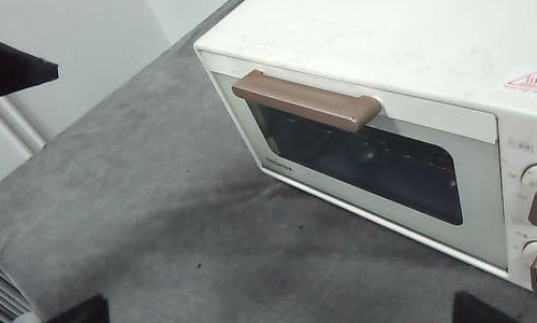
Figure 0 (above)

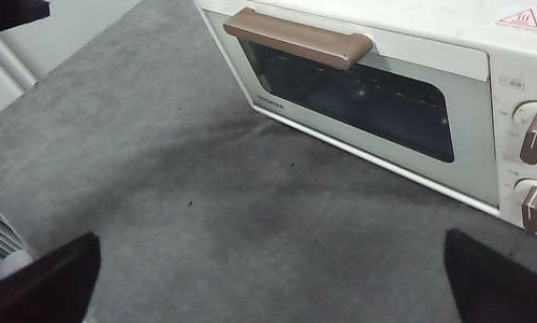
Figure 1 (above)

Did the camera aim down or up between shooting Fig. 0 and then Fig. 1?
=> Down
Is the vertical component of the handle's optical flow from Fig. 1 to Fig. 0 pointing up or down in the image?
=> Down
